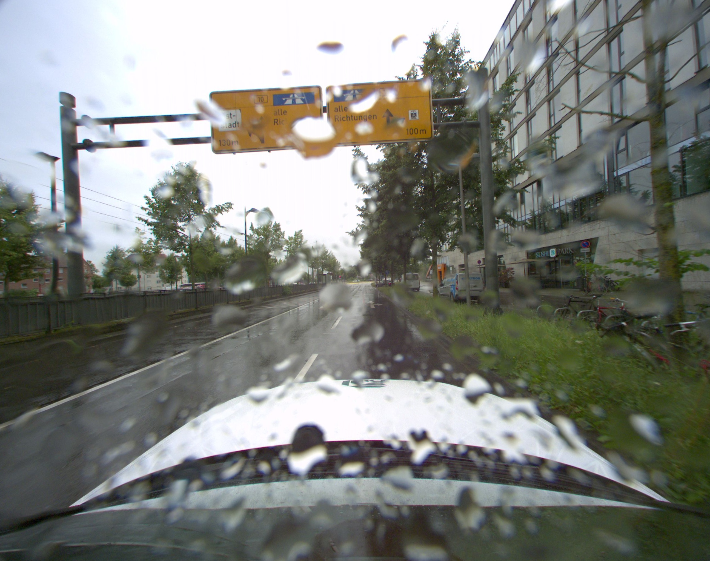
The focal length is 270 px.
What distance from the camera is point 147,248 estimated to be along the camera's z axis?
75.9 ft

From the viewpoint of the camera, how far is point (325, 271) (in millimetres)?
64038

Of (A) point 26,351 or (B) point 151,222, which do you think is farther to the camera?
(B) point 151,222

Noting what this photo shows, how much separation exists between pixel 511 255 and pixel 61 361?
33707 mm

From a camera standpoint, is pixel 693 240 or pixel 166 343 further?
pixel 693 240

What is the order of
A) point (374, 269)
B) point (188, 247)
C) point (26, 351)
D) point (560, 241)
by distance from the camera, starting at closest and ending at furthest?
point (26, 351), point (188, 247), point (560, 241), point (374, 269)

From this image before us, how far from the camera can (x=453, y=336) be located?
20.7ft

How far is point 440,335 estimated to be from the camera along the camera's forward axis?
22.8 feet

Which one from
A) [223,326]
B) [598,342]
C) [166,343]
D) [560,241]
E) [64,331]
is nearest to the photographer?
[598,342]

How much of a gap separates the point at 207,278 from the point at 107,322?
168 feet

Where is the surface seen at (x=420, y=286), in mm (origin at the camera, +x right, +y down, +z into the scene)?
(7742, 969, 33805)

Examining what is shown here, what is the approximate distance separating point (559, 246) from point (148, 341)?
27.9m

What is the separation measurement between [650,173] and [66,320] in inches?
464

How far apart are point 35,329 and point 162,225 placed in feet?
22.1

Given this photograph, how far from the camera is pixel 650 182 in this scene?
2914mm

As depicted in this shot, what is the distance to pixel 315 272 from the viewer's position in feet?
158

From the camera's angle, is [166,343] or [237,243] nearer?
[166,343]

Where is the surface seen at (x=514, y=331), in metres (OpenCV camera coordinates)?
(2.72, 0.92, 4.67)

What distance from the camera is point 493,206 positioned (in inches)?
303

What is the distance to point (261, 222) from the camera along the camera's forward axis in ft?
76.8

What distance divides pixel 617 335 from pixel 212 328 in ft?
48.6

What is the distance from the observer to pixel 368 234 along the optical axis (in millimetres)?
20332

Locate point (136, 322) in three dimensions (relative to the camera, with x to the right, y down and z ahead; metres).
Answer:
(-7.49, 1.43, 8.92)
